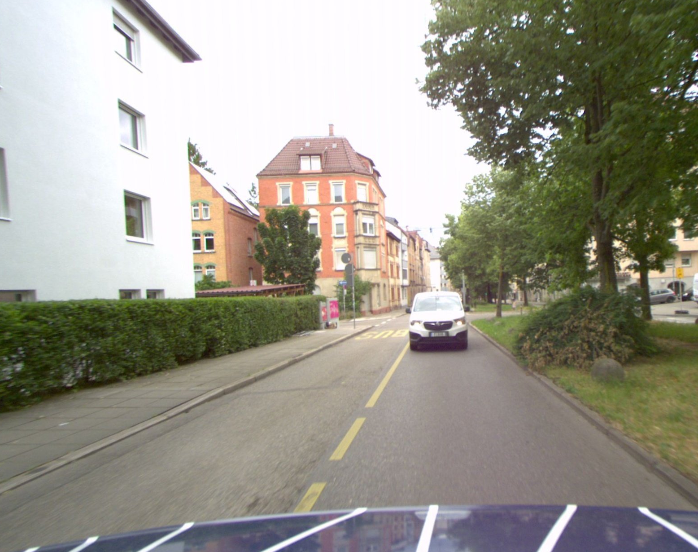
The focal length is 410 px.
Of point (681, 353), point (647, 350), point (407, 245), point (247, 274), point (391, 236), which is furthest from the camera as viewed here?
point (407, 245)

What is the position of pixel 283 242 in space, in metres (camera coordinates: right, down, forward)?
(-3.35, -1.91, 24.89)

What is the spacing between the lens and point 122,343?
9.37 m

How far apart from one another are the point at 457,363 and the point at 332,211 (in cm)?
3252

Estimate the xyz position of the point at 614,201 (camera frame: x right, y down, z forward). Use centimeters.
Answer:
(515, -147, 709)

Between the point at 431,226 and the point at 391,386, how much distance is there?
24314mm

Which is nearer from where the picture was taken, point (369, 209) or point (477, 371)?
point (477, 371)

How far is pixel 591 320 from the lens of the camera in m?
7.23

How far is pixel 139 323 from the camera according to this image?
986 centimetres

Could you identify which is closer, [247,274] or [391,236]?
[247,274]

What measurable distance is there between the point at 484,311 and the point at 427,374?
27708mm

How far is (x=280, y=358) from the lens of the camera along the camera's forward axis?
12.9 m

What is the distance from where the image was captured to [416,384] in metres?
7.78

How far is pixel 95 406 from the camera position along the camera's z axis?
25.8 feet

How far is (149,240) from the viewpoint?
51.3ft

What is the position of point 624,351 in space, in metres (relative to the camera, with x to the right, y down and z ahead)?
(5.02, 1.36, 6.51)

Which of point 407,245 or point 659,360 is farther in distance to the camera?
point 407,245

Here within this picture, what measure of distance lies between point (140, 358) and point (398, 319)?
24537 mm

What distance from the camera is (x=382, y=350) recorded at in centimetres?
1373

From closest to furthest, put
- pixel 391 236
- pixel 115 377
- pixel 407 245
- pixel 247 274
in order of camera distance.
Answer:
pixel 115 377 < pixel 247 274 < pixel 391 236 < pixel 407 245

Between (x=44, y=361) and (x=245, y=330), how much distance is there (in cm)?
666

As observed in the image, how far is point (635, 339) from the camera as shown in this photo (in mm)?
6666

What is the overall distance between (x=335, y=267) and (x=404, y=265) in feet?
77.5
